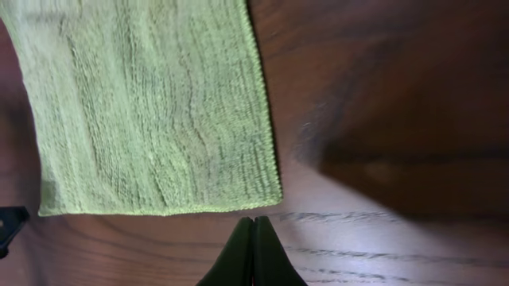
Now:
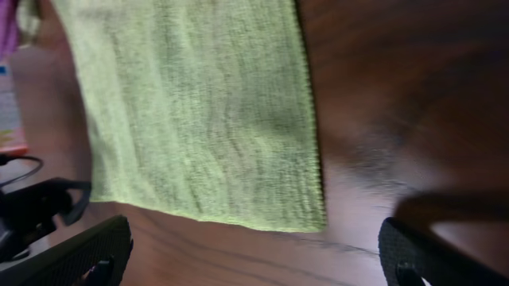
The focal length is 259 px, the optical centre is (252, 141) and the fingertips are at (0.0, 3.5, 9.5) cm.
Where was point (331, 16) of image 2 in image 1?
[277, 16]
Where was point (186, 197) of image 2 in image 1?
[150, 193]
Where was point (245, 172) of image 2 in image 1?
[208, 159]
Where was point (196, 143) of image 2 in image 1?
[160, 136]
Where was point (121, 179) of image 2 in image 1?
[75, 187]
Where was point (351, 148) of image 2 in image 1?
[299, 126]
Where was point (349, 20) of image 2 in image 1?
[291, 19]
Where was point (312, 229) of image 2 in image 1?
[271, 202]
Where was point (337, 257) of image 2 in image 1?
[294, 226]
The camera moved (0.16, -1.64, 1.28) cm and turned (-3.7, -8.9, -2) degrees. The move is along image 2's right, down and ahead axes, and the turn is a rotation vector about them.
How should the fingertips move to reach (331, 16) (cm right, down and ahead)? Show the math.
Match in image 1: (277, 16)
Lens distortion: small
Corrected for the turn = (277, 16) rotated by (3.7, 8.9, 2) degrees = (325, -8)
Parallax in y = -8 - 16 = -24 px
Pixels from centre = -8 - 141 = -149 px
Depth = (focal length * move down - pixels from centre * move ahead) / parallax = (259 * (-1.64) - (-149) * 1.28) / (-24) = (-424.76 - (-190.72)) / (-24) = -234.04 / (-24) = 9.8 cm
Right of the camera = (x - centre x) * depth / focal length = (331 - 252) * 9.8 / 259 = 3.0 cm
Down from the camera = (y - centre y) * depth / focal length = (16 - 141) * 9.8 / 259 = -4.7 cm
From the fingertips = (right, down, depth) - fingertips = (3.0, -4.7, 9.8) - (0.0, 3.5, 9.5) = (3.0, -8.2, 0.3) cm
Would closing now pinch that exact spot? no
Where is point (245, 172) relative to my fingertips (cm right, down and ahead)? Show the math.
Match in image 1: (208, 159)
Lens distortion: small
Corrected for the turn = (208, 159) rotated by (3.7, 8.9, 2) degrees = (248, 141)
Parallax in y = 141 - 172 = -31 px
Pixels from centre = 141 - 141 = 0 px
Depth = (focal length * move down - pixels from centre * move ahead) / parallax = (259 * (-1.64) - 0 * 1.28) / (-31) = (-424.76 - 0) / (-31) = -424.76 / (-31) = 13.7 cm
Right of the camera = (x - centre x) * depth / focal length = (245 - 252) * 13.7 / 259 = -0.4 cm
Down from the camera = (y - centre y) * depth / focal length = (172 - 141) * 13.7 / 259 = 1.6 cm
From the fingertips = (right, down, depth) - fingertips = (-0.4, 1.6, 13.7) - (0.0, 3.5, 9.5) = (-0.4, -1.9, 4.2) cm
Would closing now pinch that exact spot? no
